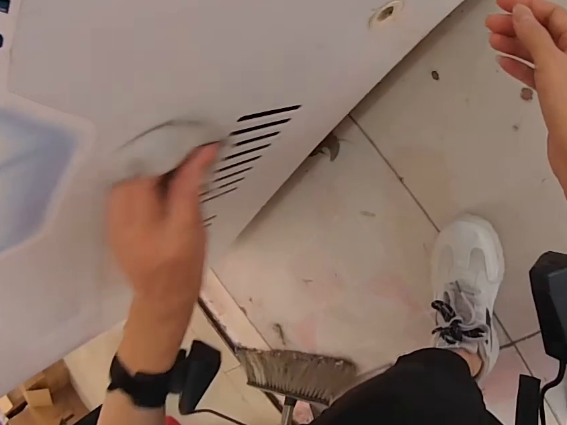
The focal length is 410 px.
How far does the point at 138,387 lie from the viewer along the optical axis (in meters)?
0.31

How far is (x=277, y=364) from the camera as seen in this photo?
82.4 centimetres

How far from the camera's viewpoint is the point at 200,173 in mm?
285

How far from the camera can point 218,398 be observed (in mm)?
1070

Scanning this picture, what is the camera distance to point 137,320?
12.20 inches

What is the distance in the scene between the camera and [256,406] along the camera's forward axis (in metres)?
0.98

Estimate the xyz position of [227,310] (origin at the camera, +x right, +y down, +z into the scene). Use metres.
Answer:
(-0.130, 0.221, 0.916)

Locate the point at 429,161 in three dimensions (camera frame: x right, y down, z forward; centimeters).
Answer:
(18.6, -7.0, 50.8)

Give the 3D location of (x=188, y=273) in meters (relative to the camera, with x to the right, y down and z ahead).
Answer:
(-0.071, 0.044, 0.298)

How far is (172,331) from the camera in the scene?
0.31 meters

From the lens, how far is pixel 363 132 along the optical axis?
1.869 feet

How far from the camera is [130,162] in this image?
250 millimetres
